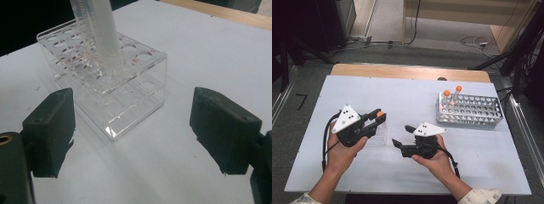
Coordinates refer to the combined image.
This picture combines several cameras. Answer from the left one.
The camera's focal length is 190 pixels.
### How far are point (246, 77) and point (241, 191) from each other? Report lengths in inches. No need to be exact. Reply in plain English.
approx 6 inches

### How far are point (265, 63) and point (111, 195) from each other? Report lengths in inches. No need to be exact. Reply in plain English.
approx 11 inches

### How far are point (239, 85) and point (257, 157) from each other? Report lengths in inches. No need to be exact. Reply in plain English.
approx 8 inches

